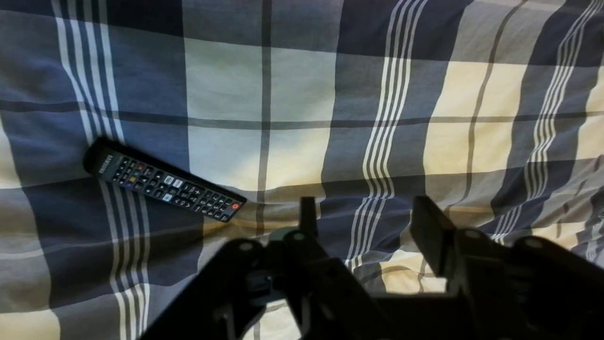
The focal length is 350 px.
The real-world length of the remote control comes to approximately 16.3 cm.
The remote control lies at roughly 34.8 cm from the camera.
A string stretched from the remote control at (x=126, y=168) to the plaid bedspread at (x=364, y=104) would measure 26.6 cm.
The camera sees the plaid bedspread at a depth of 40.6 cm.
